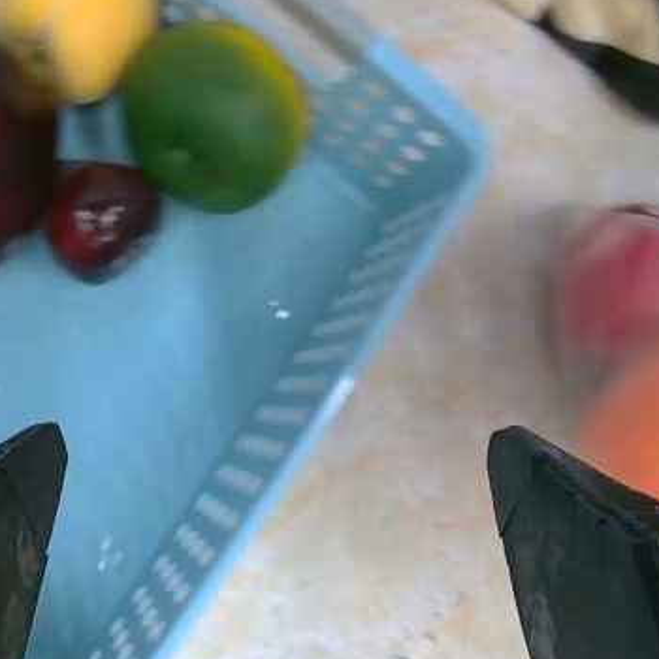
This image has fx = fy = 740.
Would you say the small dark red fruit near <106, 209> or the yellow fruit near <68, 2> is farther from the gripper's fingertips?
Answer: The yellow fruit
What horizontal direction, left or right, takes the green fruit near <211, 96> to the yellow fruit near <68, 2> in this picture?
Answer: Left
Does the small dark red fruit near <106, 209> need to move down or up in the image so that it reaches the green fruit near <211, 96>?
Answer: Up
